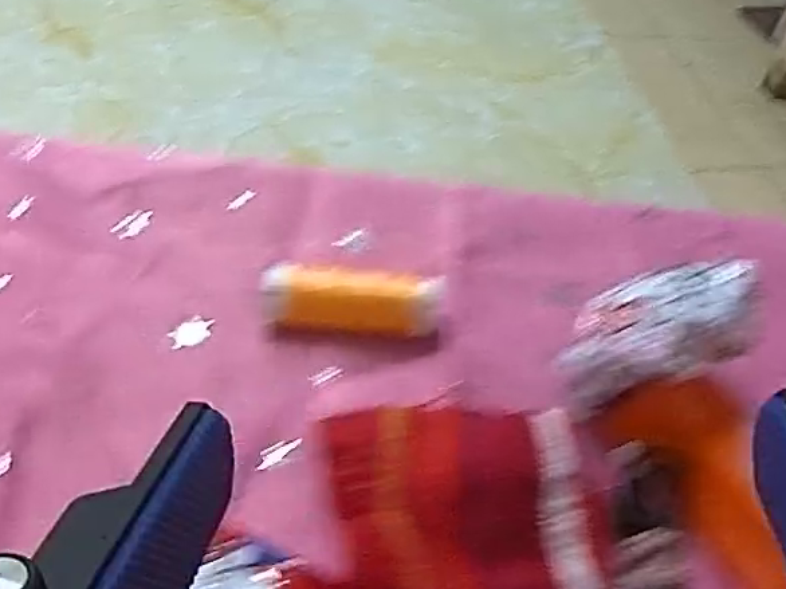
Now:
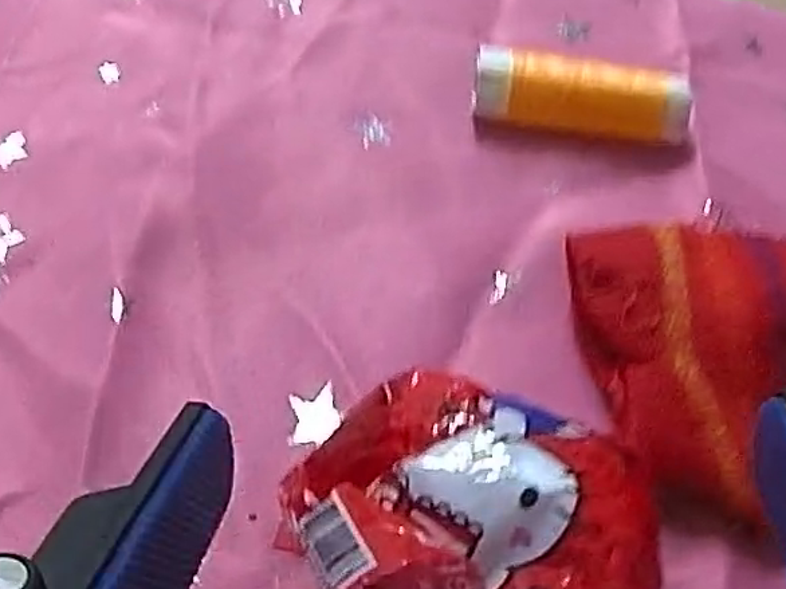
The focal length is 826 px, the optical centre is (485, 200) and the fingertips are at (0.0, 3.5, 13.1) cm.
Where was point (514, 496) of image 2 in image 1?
out of view
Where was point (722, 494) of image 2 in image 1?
out of view
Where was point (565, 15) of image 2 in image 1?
[357, 225]
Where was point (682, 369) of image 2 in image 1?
[387, 521]
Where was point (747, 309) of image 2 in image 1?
[448, 475]
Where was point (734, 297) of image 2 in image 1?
[439, 465]
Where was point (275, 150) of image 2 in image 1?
[119, 349]
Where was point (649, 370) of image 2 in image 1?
[363, 521]
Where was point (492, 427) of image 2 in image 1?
[230, 559]
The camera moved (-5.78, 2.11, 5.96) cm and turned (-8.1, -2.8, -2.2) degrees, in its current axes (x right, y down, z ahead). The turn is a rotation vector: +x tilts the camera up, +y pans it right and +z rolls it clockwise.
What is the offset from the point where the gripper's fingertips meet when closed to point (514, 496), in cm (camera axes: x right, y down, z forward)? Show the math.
Same point in image 1: out of view, so can't triangulate
Estimated depth: about 12.4 cm
Right of the camera: about 0.4 cm
Down from the camera: about 4.7 cm
Offset = (right, down, depth) - fingertips = (0.4, 4.7, 12.4) - (0.0, 3.5, 13.1) = (0.4, 1.2, -0.7) cm
Between the fingers? yes
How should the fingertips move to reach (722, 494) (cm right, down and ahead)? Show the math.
Same point in image 1: out of view, so can't triangulate
Estimated depth: about 15.4 cm
Right of the camera: about 4.8 cm
Down from the camera: about 5.9 cm
Offset = (right, down, depth) - fingertips = (4.8, 5.9, 15.4) - (0.0, 3.5, 13.1) = (4.8, 2.4, 2.3) cm
Between the fingers? no
